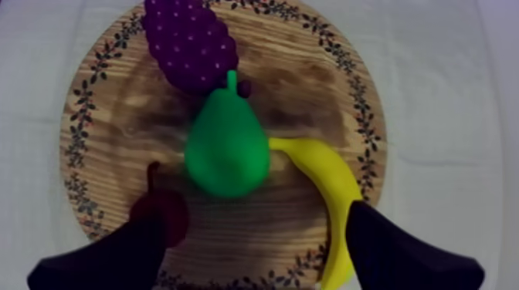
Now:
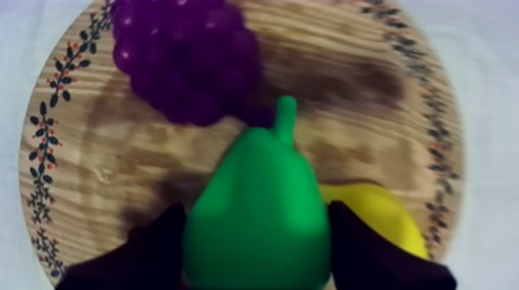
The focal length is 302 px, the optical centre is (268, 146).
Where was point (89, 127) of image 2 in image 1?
[119, 98]
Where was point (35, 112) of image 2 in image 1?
[78, 87]
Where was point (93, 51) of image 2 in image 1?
[124, 47]
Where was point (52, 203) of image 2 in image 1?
[86, 152]
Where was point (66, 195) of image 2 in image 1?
[98, 146]
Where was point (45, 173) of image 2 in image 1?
[83, 129]
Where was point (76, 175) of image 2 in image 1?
[107, 131]
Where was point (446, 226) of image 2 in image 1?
[376, 175]
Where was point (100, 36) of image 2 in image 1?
[129, 38]
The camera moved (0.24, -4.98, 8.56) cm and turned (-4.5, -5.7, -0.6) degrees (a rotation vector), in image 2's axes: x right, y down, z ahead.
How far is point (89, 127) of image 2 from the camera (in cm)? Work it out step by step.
Match in image 1: (119, 98)
Lens distortion: too large to triangulate
Depth by eye ≈ 15.5 cm
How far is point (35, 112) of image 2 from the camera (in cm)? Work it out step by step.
Match in image 1: (78, 87)
Lens distortion: too large to triangulate
Depth by eye ≈ 14.6 cm
